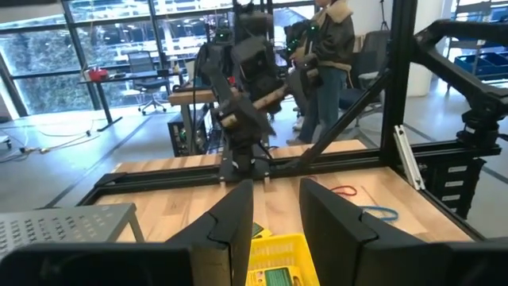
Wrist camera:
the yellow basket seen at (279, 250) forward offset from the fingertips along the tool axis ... 20.2 cm
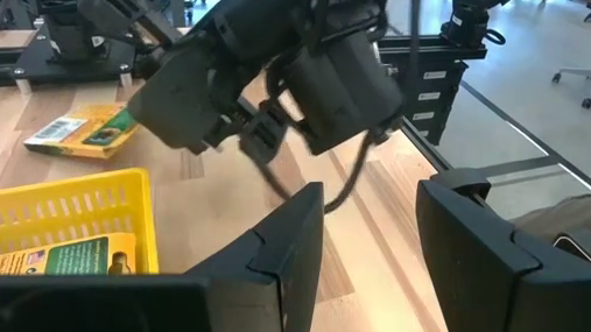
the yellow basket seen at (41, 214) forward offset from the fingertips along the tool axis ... 12.1 cm
